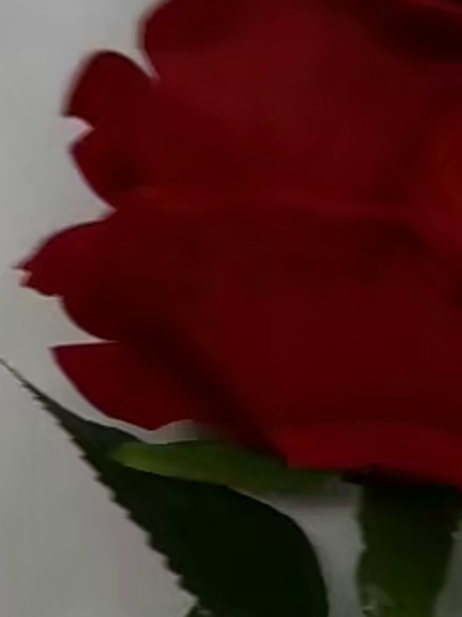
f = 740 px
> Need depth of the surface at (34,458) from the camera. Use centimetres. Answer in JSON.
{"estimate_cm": 12.9}
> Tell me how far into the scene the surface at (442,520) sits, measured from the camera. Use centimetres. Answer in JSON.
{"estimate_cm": 12.6}
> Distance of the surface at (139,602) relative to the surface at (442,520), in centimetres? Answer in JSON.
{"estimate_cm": 5.6}
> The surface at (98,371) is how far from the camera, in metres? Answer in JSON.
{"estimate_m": 0.134}
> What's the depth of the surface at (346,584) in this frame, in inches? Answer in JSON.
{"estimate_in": 5.1}
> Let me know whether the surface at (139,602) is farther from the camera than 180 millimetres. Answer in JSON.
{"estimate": false}
